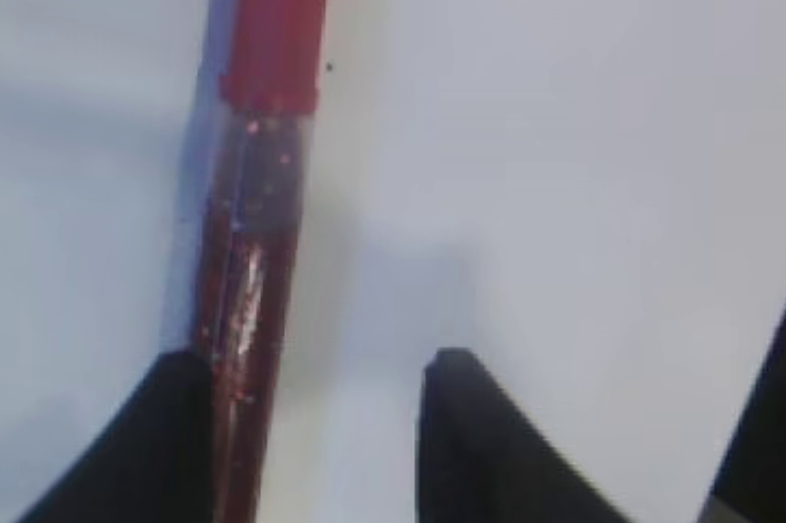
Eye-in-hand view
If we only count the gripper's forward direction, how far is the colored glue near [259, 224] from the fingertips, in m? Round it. 0.03
